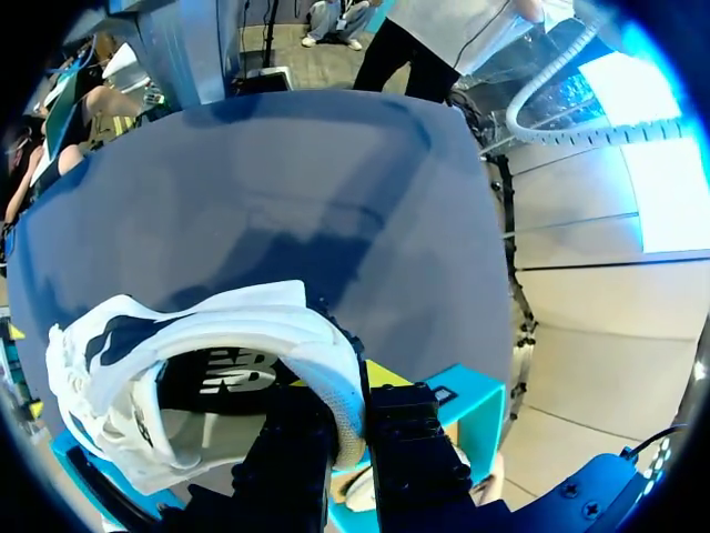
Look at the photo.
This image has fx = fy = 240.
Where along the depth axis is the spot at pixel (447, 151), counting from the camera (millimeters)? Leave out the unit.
482
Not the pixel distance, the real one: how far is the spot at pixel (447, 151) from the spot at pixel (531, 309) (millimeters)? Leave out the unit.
1785
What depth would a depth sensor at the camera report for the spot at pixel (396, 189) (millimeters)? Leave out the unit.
429
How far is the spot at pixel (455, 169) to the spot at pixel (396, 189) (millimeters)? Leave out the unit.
192
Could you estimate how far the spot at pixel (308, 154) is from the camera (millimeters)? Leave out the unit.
378
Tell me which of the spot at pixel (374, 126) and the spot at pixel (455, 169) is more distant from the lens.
spot at pixel (455, 169)
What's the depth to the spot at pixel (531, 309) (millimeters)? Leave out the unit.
1551
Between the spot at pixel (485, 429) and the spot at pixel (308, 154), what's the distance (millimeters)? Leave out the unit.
663
